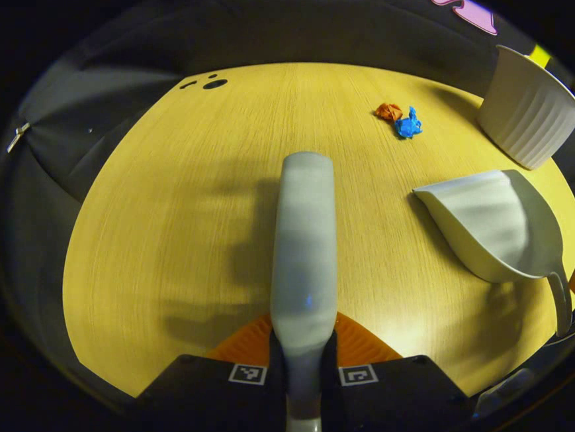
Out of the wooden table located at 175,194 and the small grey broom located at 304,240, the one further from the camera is the wooden table.
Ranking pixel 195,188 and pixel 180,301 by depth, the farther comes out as pixel 195,188.
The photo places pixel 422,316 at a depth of 128 mm.
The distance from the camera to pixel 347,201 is 187 mm.
